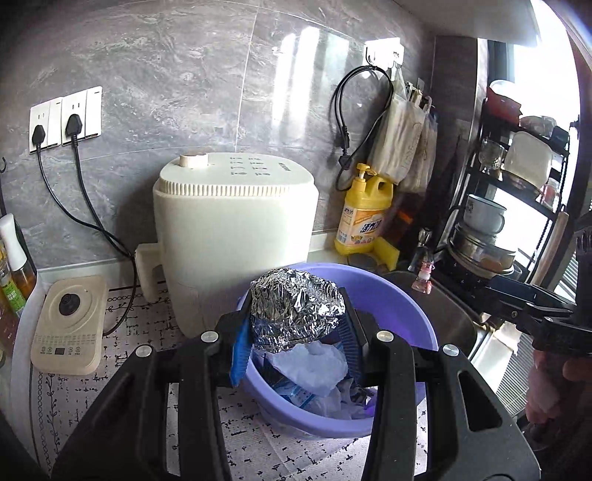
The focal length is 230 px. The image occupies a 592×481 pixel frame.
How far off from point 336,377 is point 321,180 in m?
0.430

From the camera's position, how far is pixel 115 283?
358 millimetres

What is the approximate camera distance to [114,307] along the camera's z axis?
318 mm

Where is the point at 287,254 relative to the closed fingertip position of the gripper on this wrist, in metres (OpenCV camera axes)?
(-0.009, -0.015, 0.129)

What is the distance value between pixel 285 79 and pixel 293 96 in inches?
1.55

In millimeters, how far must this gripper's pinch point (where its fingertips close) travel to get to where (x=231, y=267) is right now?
125

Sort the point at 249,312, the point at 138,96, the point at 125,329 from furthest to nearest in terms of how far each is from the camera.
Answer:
the point at 125,329, the point at 138,96, the point at 249,312

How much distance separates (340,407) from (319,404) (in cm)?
2.4

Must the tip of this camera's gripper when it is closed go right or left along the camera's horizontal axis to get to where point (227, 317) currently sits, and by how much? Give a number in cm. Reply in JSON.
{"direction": "left", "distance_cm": 3.0}

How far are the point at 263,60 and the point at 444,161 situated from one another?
22.11 inches

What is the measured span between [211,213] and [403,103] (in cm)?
52.6

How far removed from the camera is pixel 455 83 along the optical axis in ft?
1.489

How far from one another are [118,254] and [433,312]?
78.5cm

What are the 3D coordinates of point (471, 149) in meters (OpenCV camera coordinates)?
(0.495, -0.247, 0.461)

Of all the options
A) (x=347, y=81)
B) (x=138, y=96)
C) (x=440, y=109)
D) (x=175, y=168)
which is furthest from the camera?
(x=440, y=109)

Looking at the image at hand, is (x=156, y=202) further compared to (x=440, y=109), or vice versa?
(x=440, y=109)

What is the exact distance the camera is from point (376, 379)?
0.210 feet

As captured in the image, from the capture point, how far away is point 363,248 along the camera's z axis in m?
0.594

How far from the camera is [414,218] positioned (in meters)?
0.631

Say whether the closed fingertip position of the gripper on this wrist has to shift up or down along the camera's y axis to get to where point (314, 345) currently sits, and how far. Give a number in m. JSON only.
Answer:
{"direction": "down", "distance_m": 0.092}

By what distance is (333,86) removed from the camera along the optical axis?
414mm

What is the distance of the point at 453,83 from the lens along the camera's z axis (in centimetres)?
46.1

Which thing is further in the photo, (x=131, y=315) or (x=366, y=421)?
(x=131, y=315)

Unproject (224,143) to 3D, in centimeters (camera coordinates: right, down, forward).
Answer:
(-13.1, -17.2, 37.9)

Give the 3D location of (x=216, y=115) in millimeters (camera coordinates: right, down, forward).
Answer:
(-140, -215, 347)

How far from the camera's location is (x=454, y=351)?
61 millimetres
